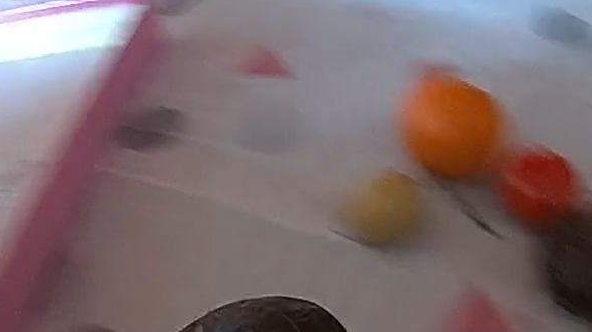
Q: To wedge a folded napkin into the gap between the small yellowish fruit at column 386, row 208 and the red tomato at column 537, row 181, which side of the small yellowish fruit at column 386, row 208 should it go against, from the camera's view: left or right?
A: Right
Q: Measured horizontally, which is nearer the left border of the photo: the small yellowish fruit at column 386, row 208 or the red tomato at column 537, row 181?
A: The small yellowish fruit
